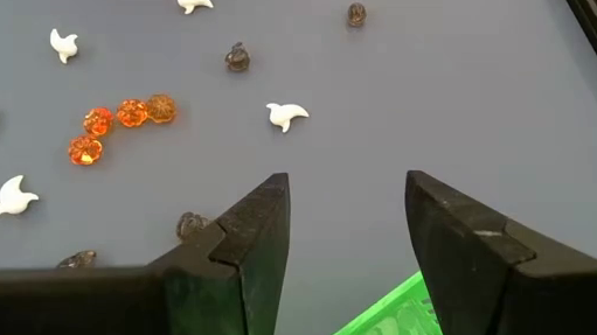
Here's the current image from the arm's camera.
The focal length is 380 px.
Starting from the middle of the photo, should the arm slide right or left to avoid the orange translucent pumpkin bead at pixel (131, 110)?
Right
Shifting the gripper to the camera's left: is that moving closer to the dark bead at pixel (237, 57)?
Yes
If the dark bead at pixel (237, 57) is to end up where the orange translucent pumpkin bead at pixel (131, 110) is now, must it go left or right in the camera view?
Left
